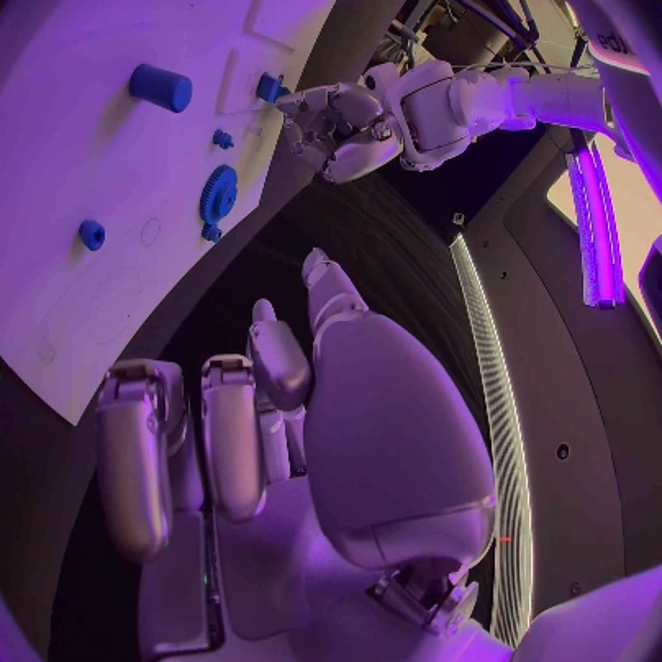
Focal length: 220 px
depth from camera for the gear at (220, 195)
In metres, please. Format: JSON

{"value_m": 0.219}

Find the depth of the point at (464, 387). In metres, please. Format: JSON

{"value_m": 1.325}

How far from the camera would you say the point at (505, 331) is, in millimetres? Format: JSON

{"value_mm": 1512}

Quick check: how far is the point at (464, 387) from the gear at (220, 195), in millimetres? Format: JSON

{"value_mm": 1574}

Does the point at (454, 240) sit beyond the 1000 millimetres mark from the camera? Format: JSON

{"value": true}

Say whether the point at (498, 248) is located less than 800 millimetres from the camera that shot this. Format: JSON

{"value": false}

